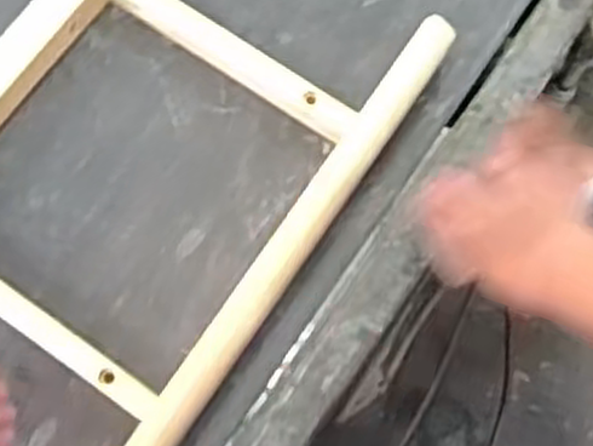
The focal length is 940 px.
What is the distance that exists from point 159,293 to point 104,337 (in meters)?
0.055

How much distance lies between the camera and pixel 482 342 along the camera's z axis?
1.395 m

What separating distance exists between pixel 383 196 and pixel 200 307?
179 millimetres

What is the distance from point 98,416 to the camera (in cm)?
78.6

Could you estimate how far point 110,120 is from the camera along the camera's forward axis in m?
0.844

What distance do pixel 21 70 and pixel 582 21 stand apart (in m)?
0.505

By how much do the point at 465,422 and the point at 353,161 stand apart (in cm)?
74.2

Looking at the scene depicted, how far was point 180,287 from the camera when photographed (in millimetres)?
803

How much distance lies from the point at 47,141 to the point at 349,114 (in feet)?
0.890

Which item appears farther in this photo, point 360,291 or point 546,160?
point 360,291

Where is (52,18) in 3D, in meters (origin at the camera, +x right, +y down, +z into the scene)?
(-0.212, -0.178, 0.821)

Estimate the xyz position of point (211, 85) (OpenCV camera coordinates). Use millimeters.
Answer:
(-76, -123, 844)

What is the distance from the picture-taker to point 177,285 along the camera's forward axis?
2.640 ft

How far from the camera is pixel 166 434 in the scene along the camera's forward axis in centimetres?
71.8

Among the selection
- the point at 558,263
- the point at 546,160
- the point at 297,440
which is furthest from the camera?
the point at 297,440

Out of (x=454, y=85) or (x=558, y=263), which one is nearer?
(x=558, y=263)

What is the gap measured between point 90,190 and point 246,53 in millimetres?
180

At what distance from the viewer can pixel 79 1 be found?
0.824 meters

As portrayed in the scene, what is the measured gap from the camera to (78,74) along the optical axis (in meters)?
0.848

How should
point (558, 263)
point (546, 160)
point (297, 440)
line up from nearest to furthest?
point (558, 263)
point (546, 160)
point (297, 440)

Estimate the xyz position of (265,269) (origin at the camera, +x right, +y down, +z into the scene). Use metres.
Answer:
(-0.023, 0.035, 0.739)

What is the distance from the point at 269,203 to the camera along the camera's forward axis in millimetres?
814
